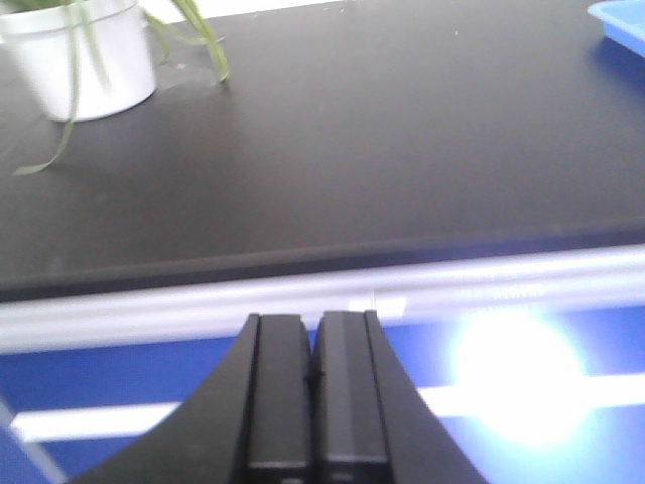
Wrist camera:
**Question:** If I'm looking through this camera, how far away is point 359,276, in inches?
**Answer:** 15 inches.

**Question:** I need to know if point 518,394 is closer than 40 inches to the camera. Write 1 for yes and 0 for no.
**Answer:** 1

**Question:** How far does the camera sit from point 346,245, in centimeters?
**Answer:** 35 centimeters.

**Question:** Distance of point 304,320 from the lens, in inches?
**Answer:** 14 inches.

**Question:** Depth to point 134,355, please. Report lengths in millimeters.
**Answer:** 444 millimeters.

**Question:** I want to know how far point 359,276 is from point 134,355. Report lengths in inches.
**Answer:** 9 inches.

